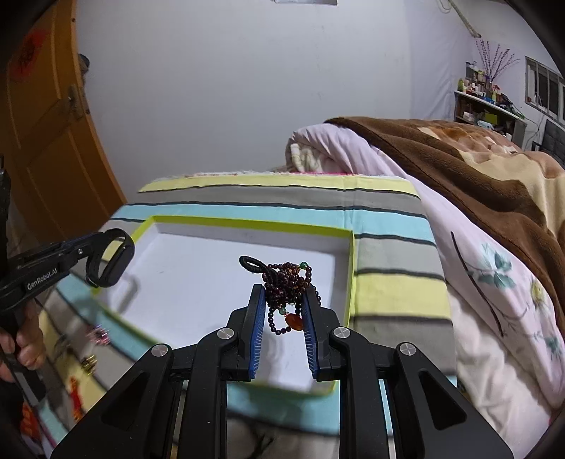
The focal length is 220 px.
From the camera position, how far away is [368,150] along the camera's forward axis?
17.50 inches

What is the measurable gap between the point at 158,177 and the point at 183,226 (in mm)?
1153

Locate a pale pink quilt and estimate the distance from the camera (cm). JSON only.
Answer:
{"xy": [339, 148], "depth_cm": 49.0}

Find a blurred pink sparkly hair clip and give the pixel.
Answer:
[97,334]

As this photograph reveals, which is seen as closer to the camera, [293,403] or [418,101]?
[293,403]

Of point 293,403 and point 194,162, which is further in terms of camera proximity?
point 194,162

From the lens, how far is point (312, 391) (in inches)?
5.13

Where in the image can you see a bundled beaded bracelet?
(288,282)

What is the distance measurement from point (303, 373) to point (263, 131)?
127.0 cm

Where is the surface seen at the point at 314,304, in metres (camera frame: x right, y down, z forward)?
(0.016, 0.031, 0.098)

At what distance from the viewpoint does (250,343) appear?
7.2cm

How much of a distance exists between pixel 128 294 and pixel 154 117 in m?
1.157

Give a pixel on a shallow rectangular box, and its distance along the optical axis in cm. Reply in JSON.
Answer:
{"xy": [247, 226], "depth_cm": 24.4}

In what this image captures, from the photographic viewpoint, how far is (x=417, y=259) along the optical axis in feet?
0.661

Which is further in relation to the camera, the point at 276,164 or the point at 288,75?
the point at 276,164

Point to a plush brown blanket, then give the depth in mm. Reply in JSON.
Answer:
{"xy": [459, 159], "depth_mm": 404}

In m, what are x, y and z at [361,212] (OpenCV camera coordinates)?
(0.105, -0.032, 0.268)

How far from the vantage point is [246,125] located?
1.131 metres

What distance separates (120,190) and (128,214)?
69.9 cm

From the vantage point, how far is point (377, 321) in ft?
0.529

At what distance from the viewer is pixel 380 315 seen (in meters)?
0.164

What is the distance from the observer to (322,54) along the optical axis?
92.0 cm
